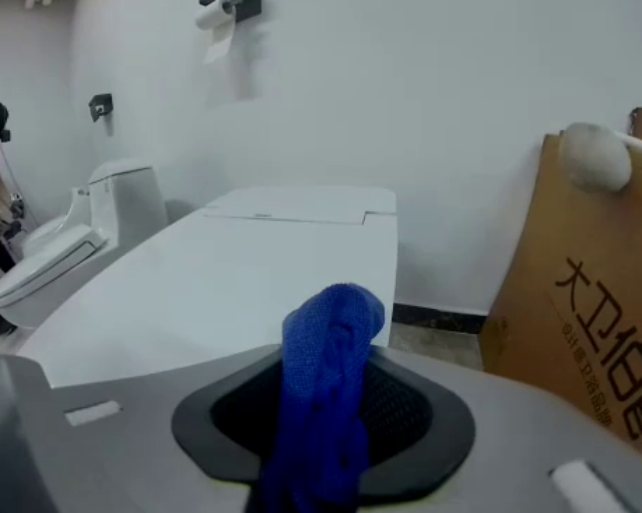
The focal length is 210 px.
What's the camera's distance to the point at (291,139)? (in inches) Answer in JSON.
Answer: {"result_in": 21.9}
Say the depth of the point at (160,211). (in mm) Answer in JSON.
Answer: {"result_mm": 687}
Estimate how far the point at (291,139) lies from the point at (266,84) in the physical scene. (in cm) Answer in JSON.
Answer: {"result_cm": 18.5}
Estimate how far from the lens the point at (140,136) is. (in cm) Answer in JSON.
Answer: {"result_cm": 78.2}
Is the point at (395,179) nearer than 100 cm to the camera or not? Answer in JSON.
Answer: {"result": true}
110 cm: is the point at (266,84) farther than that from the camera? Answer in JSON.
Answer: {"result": false}
